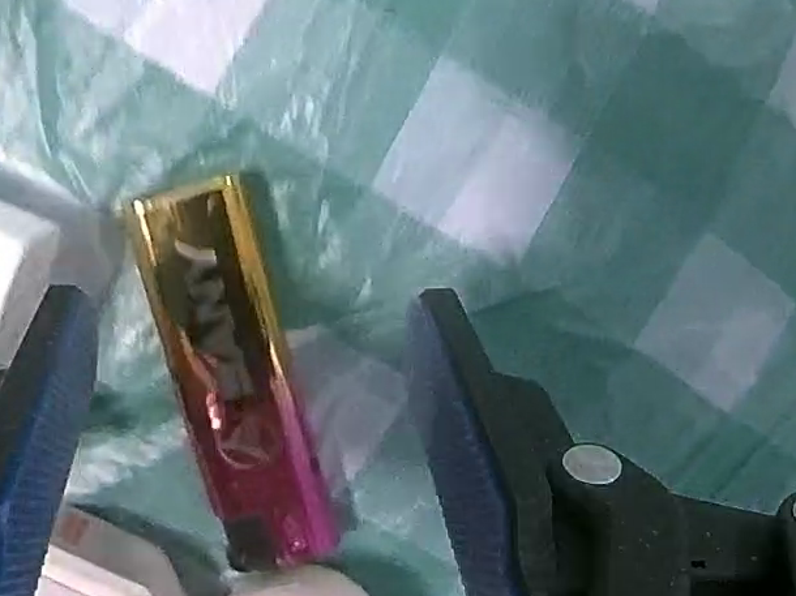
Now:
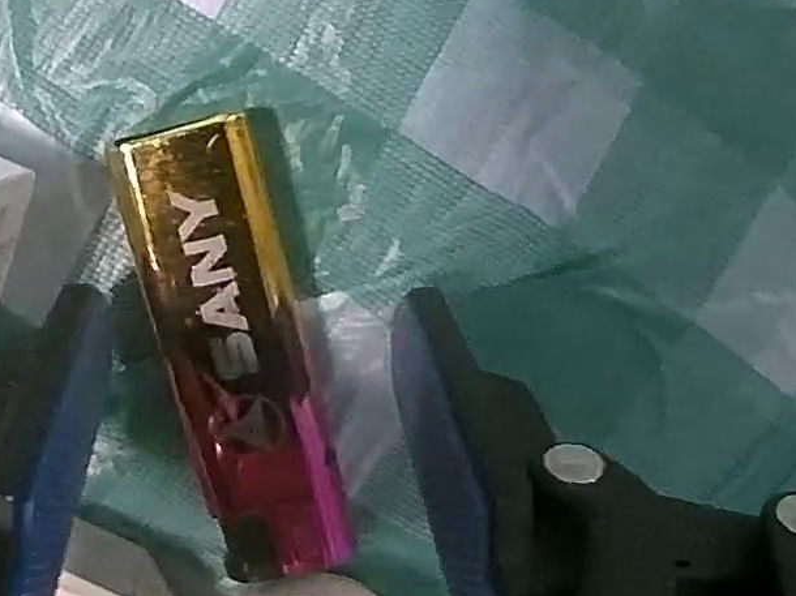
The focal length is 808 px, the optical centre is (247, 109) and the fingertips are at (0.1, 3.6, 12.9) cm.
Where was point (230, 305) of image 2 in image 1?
[228, 337]
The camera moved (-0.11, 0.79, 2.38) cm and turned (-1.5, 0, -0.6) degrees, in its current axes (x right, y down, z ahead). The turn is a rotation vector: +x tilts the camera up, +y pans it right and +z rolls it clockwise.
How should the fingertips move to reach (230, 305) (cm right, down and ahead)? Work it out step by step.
In image 1: (228, 337)
Lens distortion: small
With the camera's turn undone = (228, 337) rotated by (1.5, 0, 0.6) degrees = (226, 314)
Parallax in y = 314 - 305 = 9 px, too small to triangulate
Depth ~ 12.1 cm
Right of the camera = (x - centre x) * depth / focal length = (230 - 247) * 12.1 / 808 = -0.3 cm
Down from the camera = (y - centre y) * depth / focal length = (305 - 109) * 12.1 / 808 = 2.9 cm
From the fingertips = (right, down, depth) - fingertips = (-0.3, 2.9, 12.1) - (0.1, 3.6, 12.9) = (-0.4, -0.7, -0.8) cm
If I closed now, would that point be between the fingertips? yes
